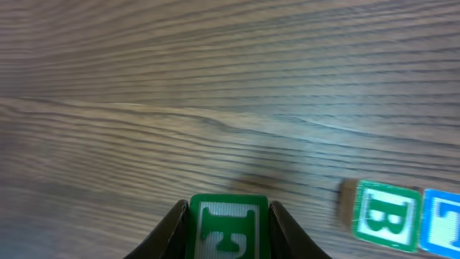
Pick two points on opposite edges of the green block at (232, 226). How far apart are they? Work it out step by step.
Real size ≈ 2.8 cm
Edges: (190, 226), (268, 226)
Size in pixels = 268 − 190 = 78 px
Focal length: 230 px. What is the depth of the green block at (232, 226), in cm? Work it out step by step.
Distance from the camera = focal length × real size / size in pixels = 230 × 2.8 / 78 = 8.3 cm
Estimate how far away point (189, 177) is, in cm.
17.2
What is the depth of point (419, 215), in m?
0.11
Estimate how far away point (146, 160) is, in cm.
18.1
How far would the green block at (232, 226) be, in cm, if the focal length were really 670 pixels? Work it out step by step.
Distance from the camera = focal length × real size / size in pixels = 670 × 2.8 / 78 = 24.1 cm
